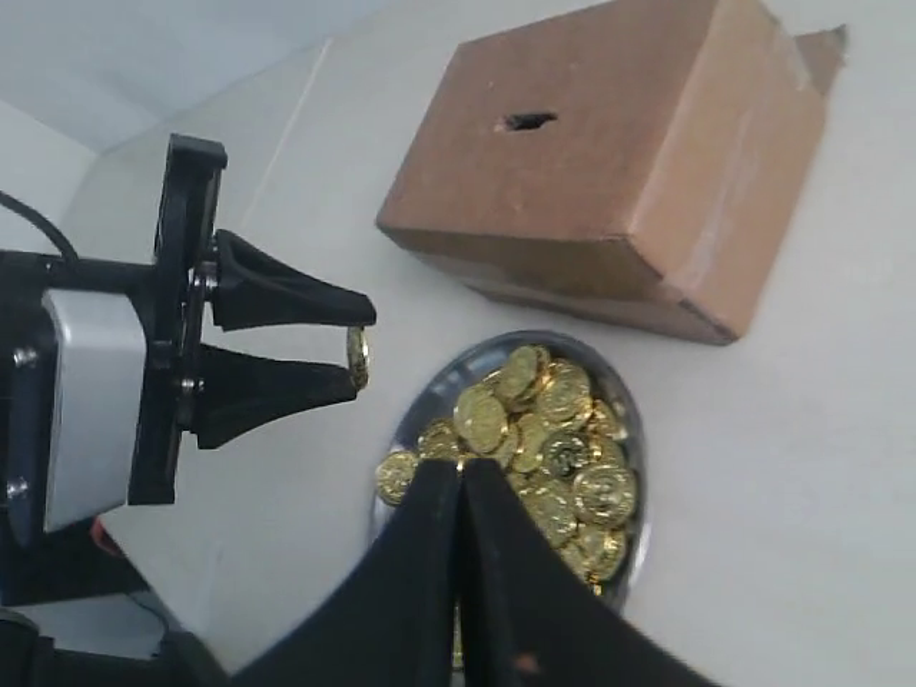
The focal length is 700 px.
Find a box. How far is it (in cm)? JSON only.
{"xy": [606, 168], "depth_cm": 29.7}
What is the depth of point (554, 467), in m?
0.369
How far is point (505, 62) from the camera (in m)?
0.402
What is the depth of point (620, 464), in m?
0.344
